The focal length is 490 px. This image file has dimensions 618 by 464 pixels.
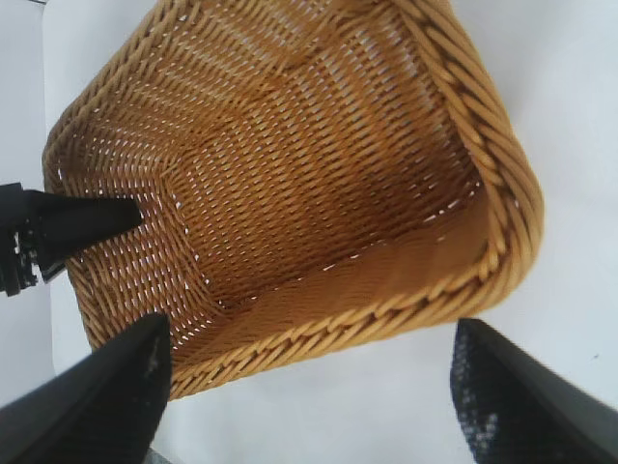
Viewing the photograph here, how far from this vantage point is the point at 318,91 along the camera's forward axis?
1.074 feet

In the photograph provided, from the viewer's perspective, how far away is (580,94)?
0.255 meters

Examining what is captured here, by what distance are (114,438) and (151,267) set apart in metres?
0.292

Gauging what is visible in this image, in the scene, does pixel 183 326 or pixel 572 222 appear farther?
pixel 183 326

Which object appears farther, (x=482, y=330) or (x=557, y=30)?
(x=557, y=30)

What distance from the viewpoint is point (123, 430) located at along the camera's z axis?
94mm

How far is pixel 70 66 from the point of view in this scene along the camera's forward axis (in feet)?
1.959

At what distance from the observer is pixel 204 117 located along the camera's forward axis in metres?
0.363

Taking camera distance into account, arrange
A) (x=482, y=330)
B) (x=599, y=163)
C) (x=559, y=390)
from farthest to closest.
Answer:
1. (x=599, y=163)
2. (x=482, y=330)
3. (x=559, y=390)

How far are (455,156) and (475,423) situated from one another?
0.198m

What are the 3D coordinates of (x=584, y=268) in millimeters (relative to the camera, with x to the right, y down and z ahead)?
(139, 24, 255)

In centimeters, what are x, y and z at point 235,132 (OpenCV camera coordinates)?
(-5.8, -6.6, 37.0)

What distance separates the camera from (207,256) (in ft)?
1.271

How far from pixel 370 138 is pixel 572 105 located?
4.37 inches

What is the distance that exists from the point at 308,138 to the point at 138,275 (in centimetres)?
15.9

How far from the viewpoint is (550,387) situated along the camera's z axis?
0.088 meters

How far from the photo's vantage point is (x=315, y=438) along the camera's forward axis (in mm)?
375

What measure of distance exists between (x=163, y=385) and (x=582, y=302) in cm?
22.3

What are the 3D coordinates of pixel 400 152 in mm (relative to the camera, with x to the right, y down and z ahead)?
(53, -42, 300)

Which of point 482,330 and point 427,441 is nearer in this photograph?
point 482,330

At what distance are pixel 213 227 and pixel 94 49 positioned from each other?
0.312 metres

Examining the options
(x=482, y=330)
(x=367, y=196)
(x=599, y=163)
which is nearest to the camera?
(x=482, y=330)

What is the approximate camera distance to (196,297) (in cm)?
37.9
